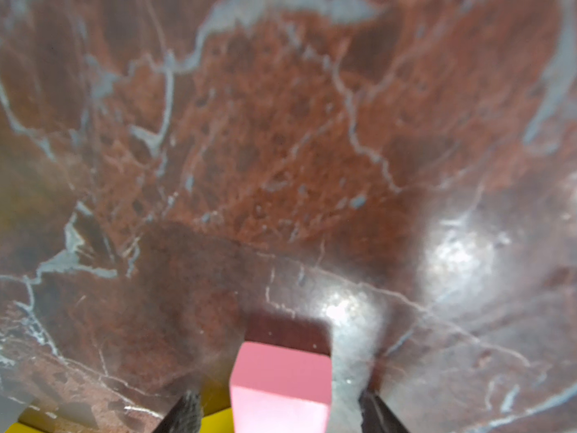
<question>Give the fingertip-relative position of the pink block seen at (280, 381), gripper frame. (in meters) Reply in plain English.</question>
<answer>Shift 0.000 meters left, 0.019 meters up and 0.006 meters back.</answer>
